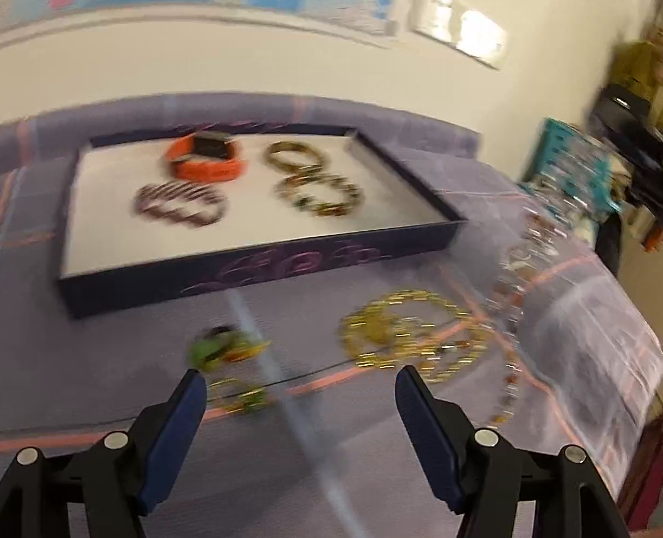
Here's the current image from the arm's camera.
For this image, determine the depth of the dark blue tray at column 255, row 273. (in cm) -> 18.8 centimeters
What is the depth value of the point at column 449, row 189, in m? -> 0.387 meters
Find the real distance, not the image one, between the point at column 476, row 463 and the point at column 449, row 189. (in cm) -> 36.8 centimeters
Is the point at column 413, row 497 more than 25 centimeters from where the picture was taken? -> No
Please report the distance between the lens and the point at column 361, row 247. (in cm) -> 22.2 centimeters
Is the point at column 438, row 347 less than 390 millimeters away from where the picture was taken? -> Yes
